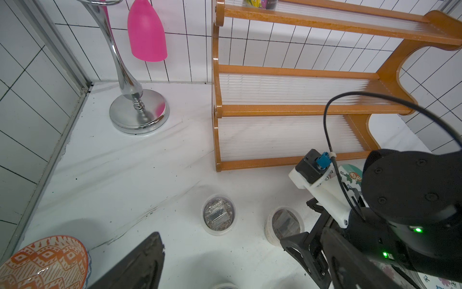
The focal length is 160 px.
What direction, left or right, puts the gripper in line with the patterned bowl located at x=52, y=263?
left
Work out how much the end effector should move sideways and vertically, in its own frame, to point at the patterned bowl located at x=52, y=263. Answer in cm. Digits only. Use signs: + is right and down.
(-30.6, 19.3)
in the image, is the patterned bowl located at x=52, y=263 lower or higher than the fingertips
lower
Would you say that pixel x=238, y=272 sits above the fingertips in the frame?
no
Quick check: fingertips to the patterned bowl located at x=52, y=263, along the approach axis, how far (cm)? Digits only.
9.4
